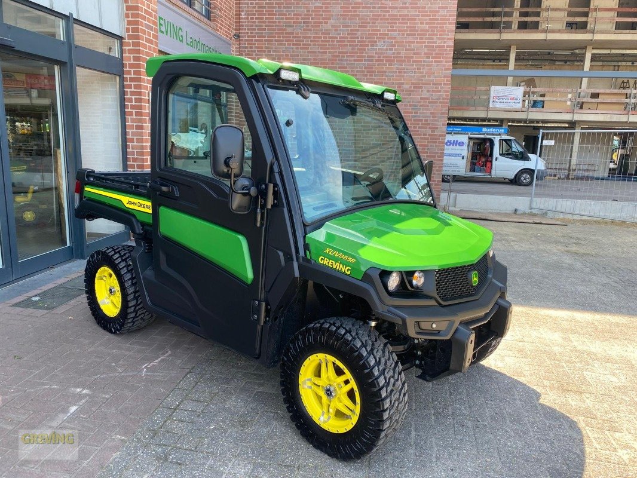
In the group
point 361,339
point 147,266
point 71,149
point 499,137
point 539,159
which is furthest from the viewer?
point 499,137

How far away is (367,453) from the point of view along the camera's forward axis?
8.44 ft

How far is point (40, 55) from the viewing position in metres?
5.41

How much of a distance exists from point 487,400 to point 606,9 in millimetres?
29388

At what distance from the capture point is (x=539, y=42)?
25.7 meters

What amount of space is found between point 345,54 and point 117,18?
18.4ft

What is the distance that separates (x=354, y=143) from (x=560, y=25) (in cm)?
2925

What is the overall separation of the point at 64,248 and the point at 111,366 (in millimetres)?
3287

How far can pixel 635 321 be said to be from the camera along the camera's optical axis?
17.0 feet

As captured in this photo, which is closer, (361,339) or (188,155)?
(361,339)

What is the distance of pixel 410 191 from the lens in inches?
136

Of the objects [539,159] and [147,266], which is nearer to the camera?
[147,266]

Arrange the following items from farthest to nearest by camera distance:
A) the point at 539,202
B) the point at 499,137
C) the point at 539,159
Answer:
1. the point at 499,137
2. the point at 539,159
3. the point at 539,202

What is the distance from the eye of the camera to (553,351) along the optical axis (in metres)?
4.30

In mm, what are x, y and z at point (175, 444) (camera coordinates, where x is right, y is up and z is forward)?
(-851, -1221, 2754)

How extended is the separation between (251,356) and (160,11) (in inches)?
257

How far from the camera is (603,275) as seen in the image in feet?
23.0

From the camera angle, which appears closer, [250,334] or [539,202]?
[250,334]

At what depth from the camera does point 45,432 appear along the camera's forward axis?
2812 millimetres

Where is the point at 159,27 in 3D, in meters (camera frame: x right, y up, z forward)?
(-2.52, 3.35, 7.32)

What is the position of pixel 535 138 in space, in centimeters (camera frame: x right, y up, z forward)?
(1299, 602, 2770)

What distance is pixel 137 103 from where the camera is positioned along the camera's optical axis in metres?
6.88

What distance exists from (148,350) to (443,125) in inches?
348
